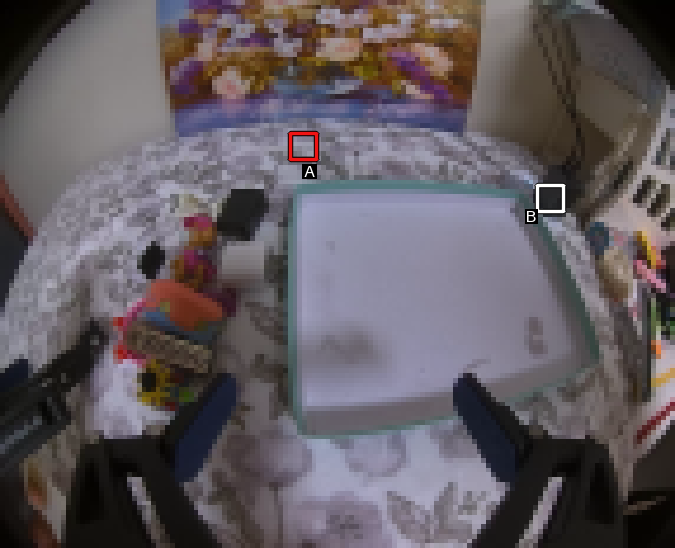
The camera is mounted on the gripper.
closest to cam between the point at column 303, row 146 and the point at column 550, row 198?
point at column 550, row 198
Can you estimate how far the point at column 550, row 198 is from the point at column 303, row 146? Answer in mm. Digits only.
350
